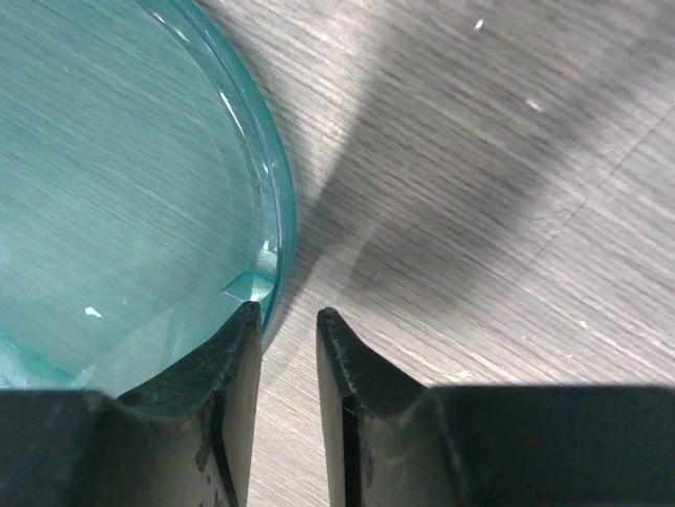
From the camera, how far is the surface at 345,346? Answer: Along the camera's viewing axis, the surface at 345,346 is 10.4 cm out.
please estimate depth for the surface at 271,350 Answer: From the lens, the surface at 271,350 is about 18.4 cm away.
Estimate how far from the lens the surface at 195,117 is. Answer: The surface at 195,117 is at a depth of 13.2 cm.
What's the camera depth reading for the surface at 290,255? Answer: Relative to the camera, the surface at 290,255 sits at a depth of 15.1 cm.
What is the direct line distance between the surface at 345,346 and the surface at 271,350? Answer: The surface at 271,350 lies at a distance from the surface at 345,346 of about 8.7 cm.
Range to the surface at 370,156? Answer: Looking through the camera, the surface at 370,156 is about 12.4 cm away.
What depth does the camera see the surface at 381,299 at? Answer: The distance from the camera to the surface at 381,299 is 15.1 cm.
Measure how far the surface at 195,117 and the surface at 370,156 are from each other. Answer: The estimated distance from the surface at 370,156 to the surface at 195,117 is 5.3 cm.
